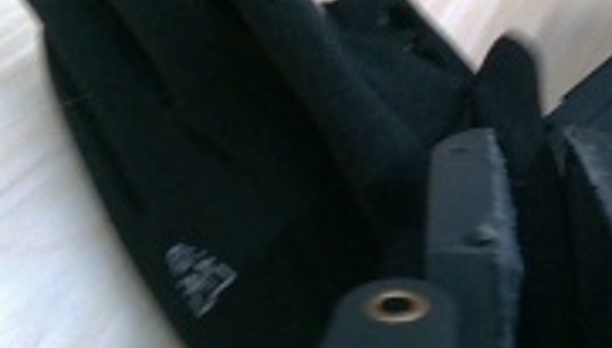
What's the depth of the point at (204,163) in this frame?
[A] 180mm
[B] 122mm
[C] 83mm
[D] 56mm
A
What's the depth of the point at (251,170) in this frame?
[A] 383mm
[B] 176mm
B
What's the depth of the point at (106,299) in this frame?
[A] 107mm
[B] 176mm
B
What's the depth of the point at (42,160) in this frame?
[A] 192mm
[B] 782mm
[C] 387mm
[D] 1578mm
A
What's the depth of the point at (11,336) in this frame?
[A] 749mm
[B] 170mm
[C] 357mm
[D] 1573mm
B
What's the depth of the point at (28,59) in this frame?
[A] 206mm
[B] 431mm
[C] 99mm
A
Estimate how far from the lens the point at (28,103) is.
[A] 200mm
[B] 358mm
A
